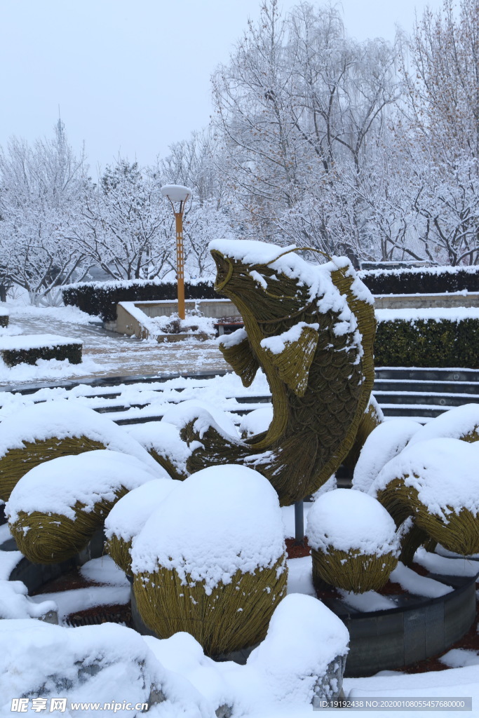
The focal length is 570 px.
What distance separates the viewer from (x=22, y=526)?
2.79m

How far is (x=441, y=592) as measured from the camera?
2949mm

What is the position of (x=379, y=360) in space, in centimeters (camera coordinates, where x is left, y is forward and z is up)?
(-231, 930, -3)

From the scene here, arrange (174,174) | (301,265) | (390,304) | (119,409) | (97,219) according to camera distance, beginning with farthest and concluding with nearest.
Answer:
1. (174,174)
2. (97,219)
3. (390,304)
4. (119,409)
5. (301,265)

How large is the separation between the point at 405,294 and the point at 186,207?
1426 centimetres

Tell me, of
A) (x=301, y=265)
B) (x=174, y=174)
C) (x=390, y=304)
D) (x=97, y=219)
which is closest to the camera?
(x=301, y=265)

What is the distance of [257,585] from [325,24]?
2235cm

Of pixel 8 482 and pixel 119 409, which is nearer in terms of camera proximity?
pixel 8 482

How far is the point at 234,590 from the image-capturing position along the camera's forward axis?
86.0 inches

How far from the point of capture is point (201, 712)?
1537mm

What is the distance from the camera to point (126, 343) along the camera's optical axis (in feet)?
52.0

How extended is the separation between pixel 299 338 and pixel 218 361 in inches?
347

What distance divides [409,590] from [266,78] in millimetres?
19814

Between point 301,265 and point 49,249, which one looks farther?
point 49,249

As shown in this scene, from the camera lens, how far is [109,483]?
9.69 ft

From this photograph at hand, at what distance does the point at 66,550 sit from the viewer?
292cm

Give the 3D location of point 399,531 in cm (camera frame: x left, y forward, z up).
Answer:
(-86, 302, -92)

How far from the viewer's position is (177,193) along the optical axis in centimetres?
1481

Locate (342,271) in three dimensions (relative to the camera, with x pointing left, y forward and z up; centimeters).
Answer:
(-58, 317, 49)

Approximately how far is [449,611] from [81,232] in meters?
22.6

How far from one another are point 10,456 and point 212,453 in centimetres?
114

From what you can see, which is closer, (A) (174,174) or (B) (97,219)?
(B) (97,219)

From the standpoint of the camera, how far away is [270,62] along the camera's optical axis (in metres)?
19.7
